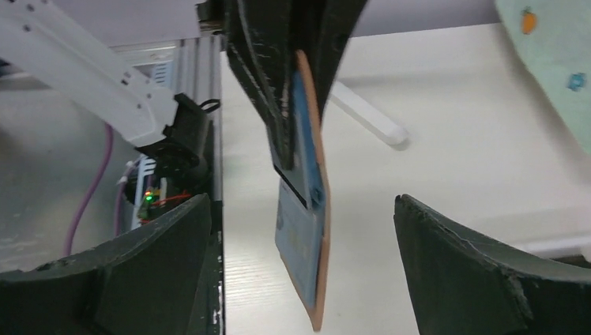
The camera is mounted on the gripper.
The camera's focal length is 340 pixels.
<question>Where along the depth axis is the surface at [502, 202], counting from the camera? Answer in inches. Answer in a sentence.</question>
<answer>The z-distance from the camera to the surface at [502, 202] is 19.4 inches.</answer>
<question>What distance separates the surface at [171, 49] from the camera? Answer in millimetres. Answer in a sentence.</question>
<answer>The camera sees the surface at [171, 49] at a depth of 672 millimetres.</answer>
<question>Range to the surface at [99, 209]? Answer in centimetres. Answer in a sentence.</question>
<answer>In camera coordinates, the surface at [99, 209] has a depth of 51.3 centimetres.</answer>
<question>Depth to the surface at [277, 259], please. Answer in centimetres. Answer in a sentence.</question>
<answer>The camera is separated from the surface at [277, 259] by 46.8 centimetres.</answer>
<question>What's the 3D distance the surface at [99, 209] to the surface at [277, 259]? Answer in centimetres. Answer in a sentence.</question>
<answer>The actual distance between the surface at [99, 209] and the surface at [277, 259] is close to 27.8 centimetres.</answer>
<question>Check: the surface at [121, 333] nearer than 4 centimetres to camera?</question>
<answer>no</answer>
